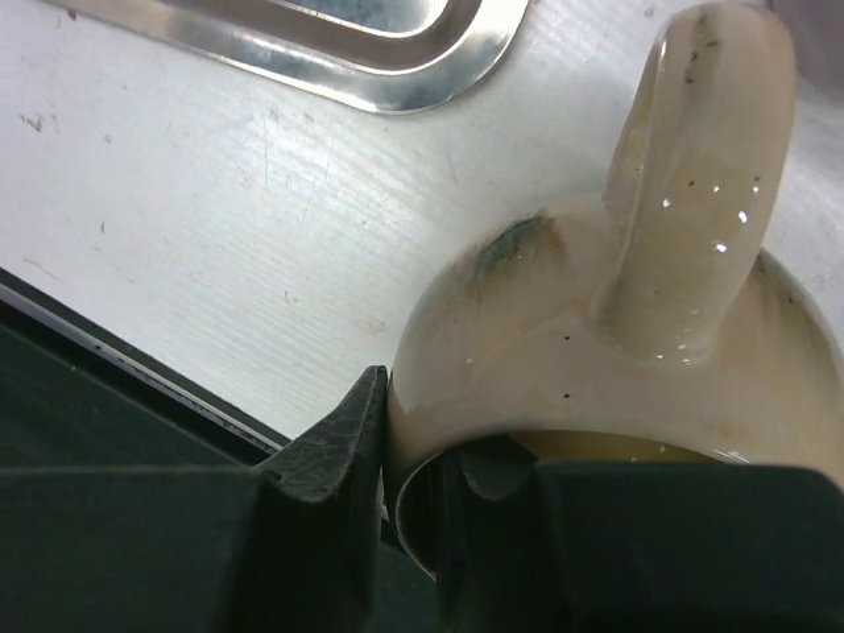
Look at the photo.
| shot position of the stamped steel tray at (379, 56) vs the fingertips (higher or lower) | higher |
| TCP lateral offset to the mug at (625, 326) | 3.5 centimetres right |
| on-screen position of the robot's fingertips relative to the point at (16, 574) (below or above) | above |
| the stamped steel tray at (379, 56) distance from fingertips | 9.4 centimetres |
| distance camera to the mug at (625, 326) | 7.9 centimetres |
